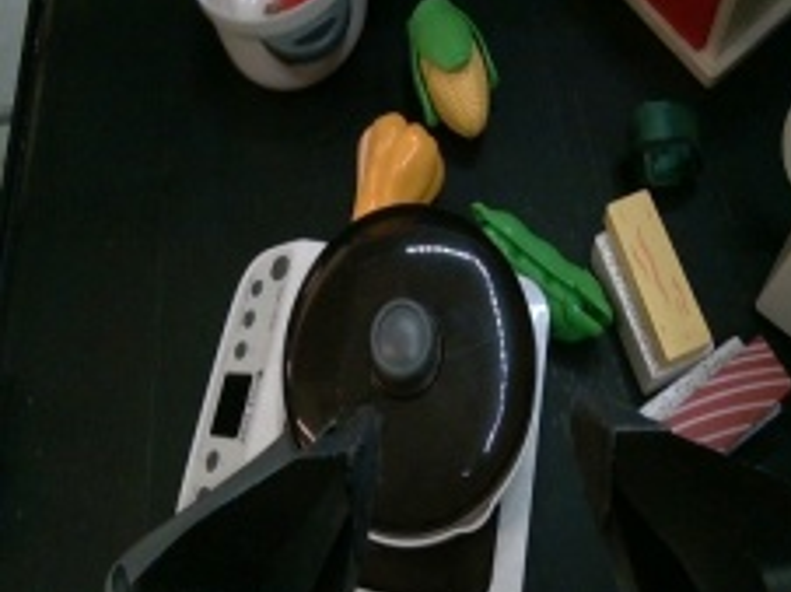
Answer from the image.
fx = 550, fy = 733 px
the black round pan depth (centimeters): 21.7
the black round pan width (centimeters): 10.6
